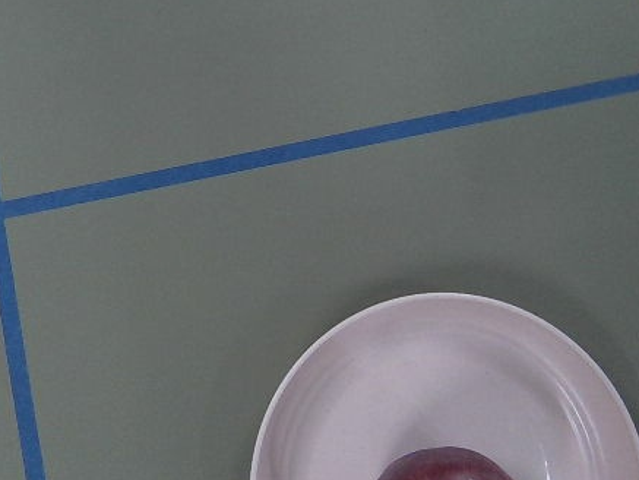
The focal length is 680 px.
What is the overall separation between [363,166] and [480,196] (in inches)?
2.68

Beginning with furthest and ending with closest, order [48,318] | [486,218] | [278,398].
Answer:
1. [486,218]
2. [48,318]
3. [278,398]

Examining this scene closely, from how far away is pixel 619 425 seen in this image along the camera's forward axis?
1.165ft

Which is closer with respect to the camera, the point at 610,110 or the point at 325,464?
the point at 325,464

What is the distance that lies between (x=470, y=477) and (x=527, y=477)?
8.0 centimetres

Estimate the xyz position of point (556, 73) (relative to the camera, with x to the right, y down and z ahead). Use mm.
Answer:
(136, -96, 404)

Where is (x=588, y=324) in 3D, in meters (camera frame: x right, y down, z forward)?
(0.148, 0.047, 0.384)

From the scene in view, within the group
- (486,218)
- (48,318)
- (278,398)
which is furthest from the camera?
(486,218)

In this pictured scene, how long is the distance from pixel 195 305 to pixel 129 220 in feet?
0.198

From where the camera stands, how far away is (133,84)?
0.386m

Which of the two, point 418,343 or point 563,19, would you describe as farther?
point 563,19

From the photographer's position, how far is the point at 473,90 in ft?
1.310

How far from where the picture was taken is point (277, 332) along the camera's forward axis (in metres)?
0.371

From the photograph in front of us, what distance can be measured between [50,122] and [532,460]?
324 millimetres

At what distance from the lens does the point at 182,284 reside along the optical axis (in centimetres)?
37.1

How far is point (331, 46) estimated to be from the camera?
0.397 m

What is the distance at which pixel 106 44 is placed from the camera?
388mm

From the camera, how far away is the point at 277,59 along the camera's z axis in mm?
394

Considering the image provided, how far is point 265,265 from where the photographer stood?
0.376 m

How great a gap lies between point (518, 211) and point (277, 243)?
13.7 cm

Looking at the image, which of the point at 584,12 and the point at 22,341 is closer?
the point at 22,341

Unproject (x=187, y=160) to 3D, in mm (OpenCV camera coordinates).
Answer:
(-75, -45, 382)

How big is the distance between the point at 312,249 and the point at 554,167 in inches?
5.75
